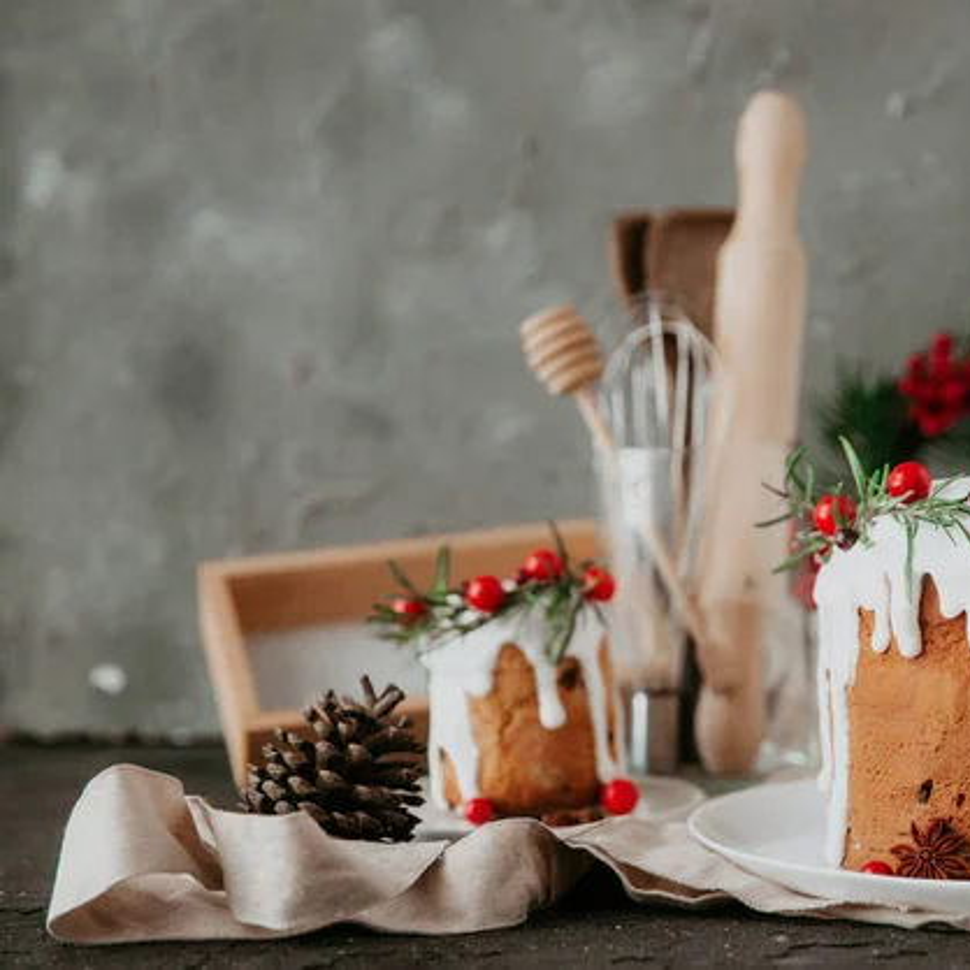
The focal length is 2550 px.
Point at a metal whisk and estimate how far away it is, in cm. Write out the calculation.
Position in the image: (657, 507)
Edges: (657, 302), (657, 766)
Apparent span = 766 - 302 = 464 px
Actual span ≈ 22.1 cm
Distance from the camera = focal length * actual span / apparent span = 2550 * 22.1 / 464 = 121.5 cm
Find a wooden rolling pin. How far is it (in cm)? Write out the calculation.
Position in the image: (753, 430)
Edges: (725, 773), (776, 96)
Apparent span = sqrt((776 - 725)^2 + (773 - 96)^2) = 679 px
Actual span ≈ 32.3 cm
Distance from the camera = focal length * actual span / apparent span = 2550 * 32.3 / 679 = 121.3 cm
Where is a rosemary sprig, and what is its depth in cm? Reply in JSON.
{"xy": [959, 518], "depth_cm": 91.2}
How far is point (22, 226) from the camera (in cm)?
149.4
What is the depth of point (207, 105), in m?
1.490
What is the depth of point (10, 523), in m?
1.490
